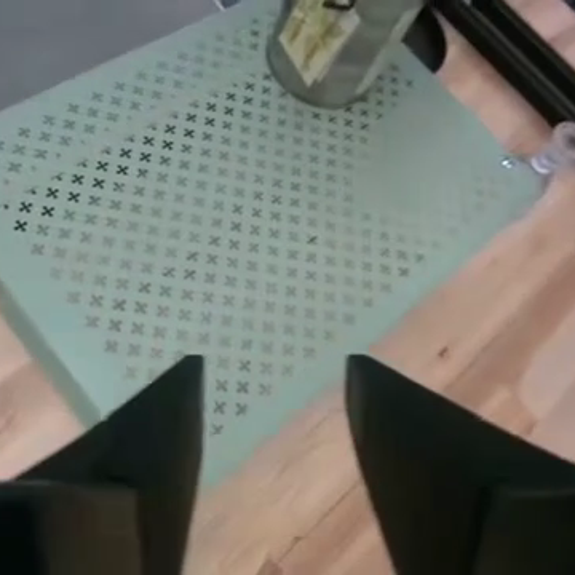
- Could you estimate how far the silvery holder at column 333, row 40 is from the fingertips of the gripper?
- 0.238 meters
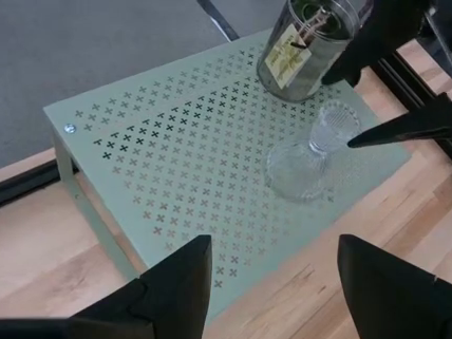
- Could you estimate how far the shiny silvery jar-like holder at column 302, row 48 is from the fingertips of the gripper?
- 0.257 meters
